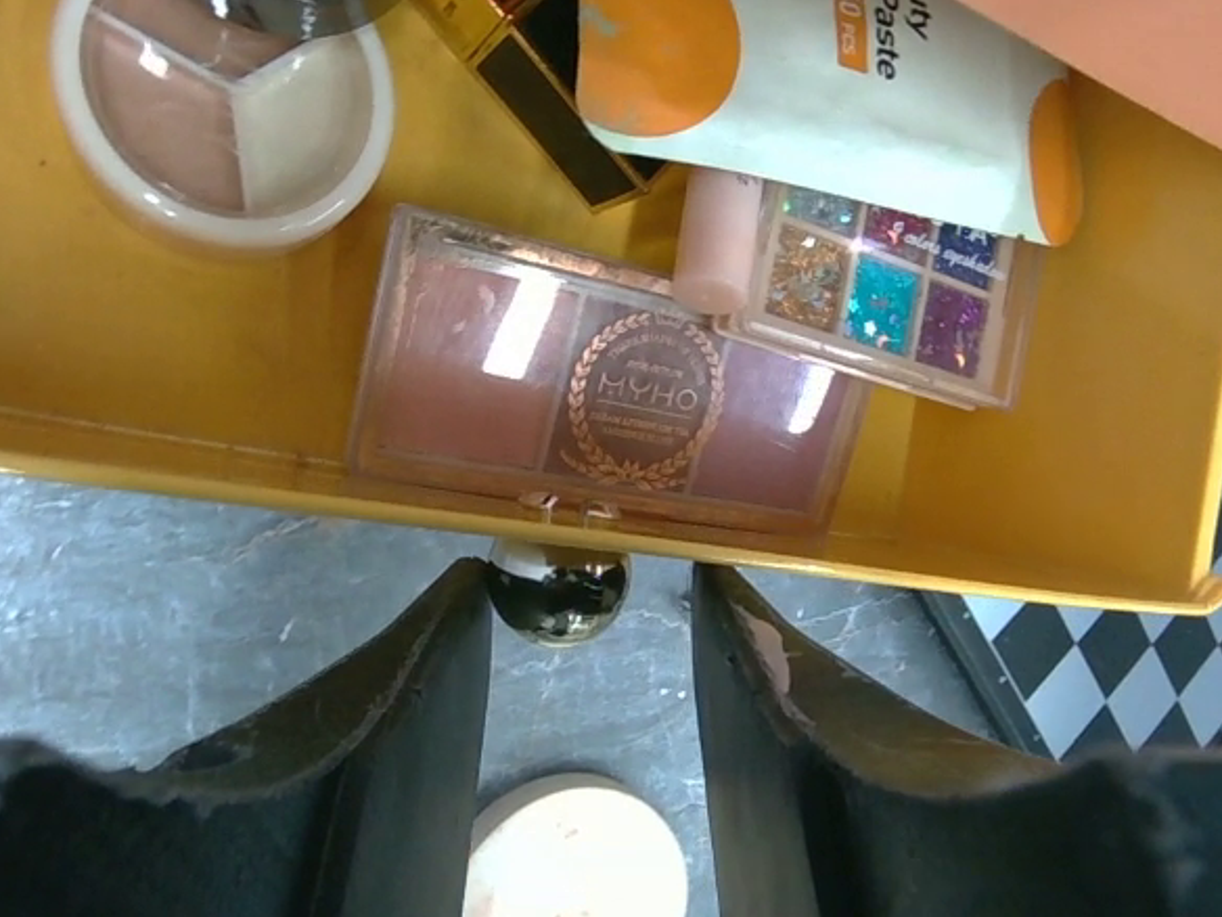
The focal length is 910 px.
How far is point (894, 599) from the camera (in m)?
0.355
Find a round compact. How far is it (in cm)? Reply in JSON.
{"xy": [231, 122], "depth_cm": 16.7}
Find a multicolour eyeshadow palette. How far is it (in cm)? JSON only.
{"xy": [890, 298], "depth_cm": 17.7}
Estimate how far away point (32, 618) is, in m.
0.232
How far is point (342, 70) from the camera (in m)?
0.167
